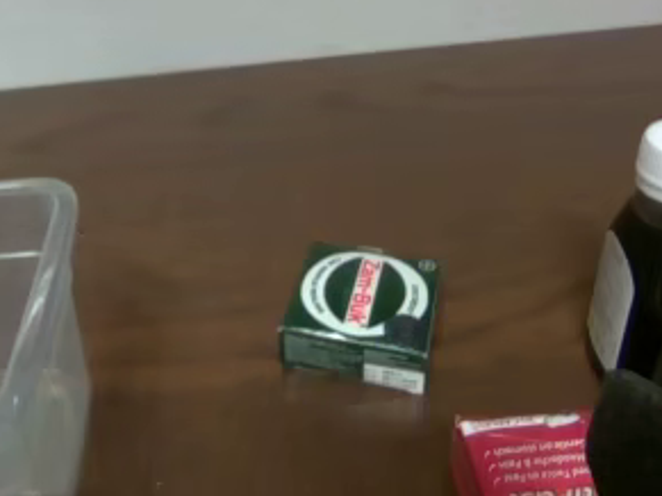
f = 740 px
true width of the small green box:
6 centimetres
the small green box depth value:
32 centimetres
